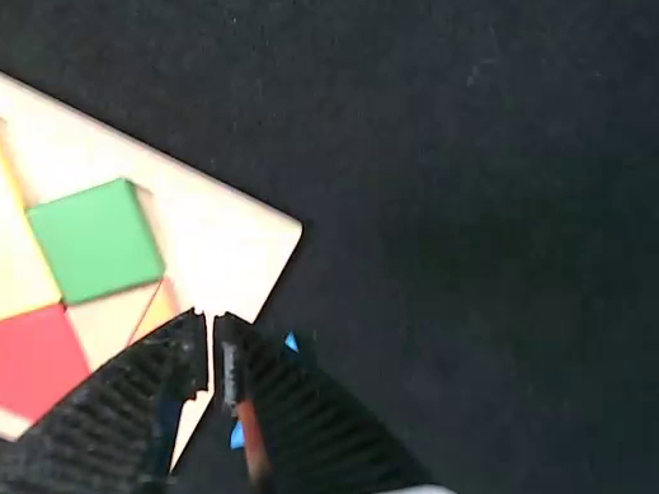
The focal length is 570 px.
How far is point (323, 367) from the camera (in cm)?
21.7
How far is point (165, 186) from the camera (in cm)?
19.7
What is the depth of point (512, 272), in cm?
20.6
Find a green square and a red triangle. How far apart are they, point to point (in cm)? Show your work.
Green square: at (94, 234), depth ~ 19.8 cm
Red triangle: at (18, 363), depth ~ 21.3 cm
Offset in the image plane ~ 5.7 cm
Depth offset = 21.3 - 19.8 = 1.5 cm
Distance = sqrt(offset in the image plane**2 + depth offset**2) = sqrt(5.7**2 + 1.5**2) = 5.9 cm
